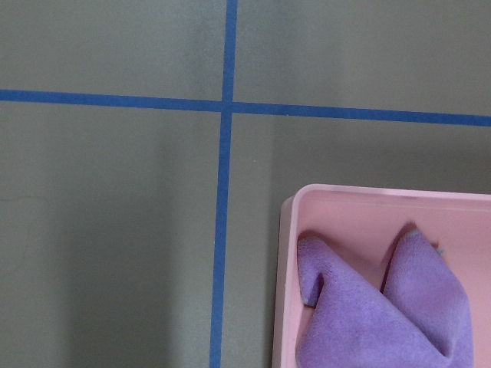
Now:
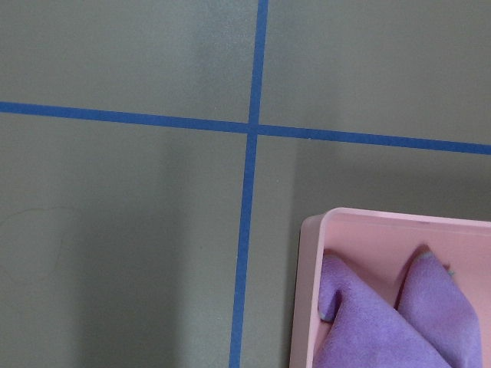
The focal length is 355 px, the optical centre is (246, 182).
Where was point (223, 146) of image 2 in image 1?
[196, 126]
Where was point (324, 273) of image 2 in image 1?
[304, 255]
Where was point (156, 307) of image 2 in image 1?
[132, 298]
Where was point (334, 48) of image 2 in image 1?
[311, 18]
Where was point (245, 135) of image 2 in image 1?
[218, 113]
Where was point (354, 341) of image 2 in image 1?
[337, 326]
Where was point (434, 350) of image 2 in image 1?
[420, 332]
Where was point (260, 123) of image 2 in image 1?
[234, 100]
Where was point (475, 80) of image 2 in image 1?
[462, 47]
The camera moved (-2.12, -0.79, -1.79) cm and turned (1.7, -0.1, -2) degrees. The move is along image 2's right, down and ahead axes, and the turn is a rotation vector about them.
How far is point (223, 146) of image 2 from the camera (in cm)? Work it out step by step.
Match in image 1: (196, 126)
Lens distortion: small
With the camera's turn undone = (196, 126) rotated by (-1.7, 0.1, 2) degrees = (199, 135)
Disparity in x = 199 − 223 = -24 px
Pixels from centre = 199 − 246 = -47 px
Depth = (focal length × move right − pixels from centre × move ahead) ÷ disparity = (355 × (-2.12) − (-47) × (-1.79)) ÷ (-24) = (-752.6 − 84.13) ÷ (-24) = -836.73 ÷ (-24) = 34.9 cm
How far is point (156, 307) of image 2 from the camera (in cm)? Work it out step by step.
Match in image 1: (132, 298)
Lens distortion: small
With the camera's turn undone = (132, 298) rotated by (-1.7, 0.1, 2) degrees = (127, 306)
Disparity in x = 127 − 156 = -29 px
Pixels from centre = 127 − 246 = -119 px
Depth = (focal length × move right − pixels from centre × move ahead) ÷ disparity = (355 × (-2.12) − (-119) × (-1.79)) ÷ (-29) = (-752.6 − 213.01) ÷ (-29) = -965.61 ÷ (-29) = 33.3 cm
